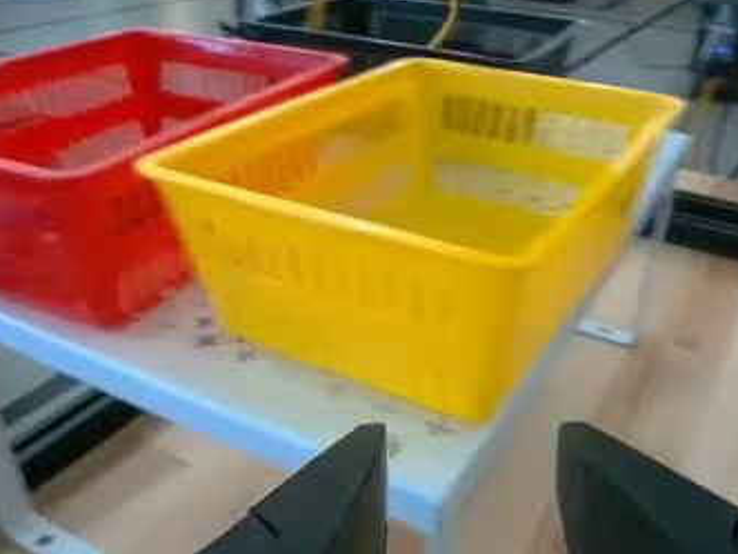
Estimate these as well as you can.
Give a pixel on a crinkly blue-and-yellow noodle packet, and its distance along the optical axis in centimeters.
This image doesn't seem to have a crinkly blue-and-yellow noodle packet in it.
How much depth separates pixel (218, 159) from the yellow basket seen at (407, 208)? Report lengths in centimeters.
Seen from the camera, the yellow basket seen at (407, 208) lies further off than pixel (218, 159) by about 8.6 cm.
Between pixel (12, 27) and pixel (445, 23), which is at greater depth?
Of pixel (12, 27) and pixel (445, 23), the one with the larger depth is pixel (12, 27).
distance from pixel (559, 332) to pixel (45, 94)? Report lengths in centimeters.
Going straight from pixel (559, 332) to pixel (45, 94) covers 22.2 cm.
